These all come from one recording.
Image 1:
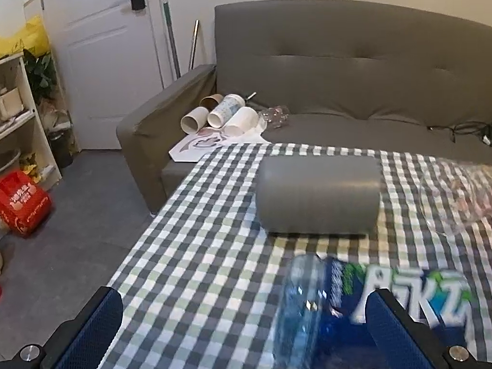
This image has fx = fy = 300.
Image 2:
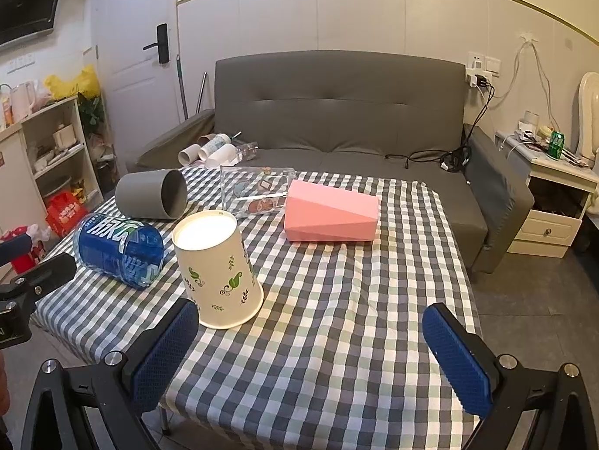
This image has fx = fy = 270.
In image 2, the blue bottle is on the left.
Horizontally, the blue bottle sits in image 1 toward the right.
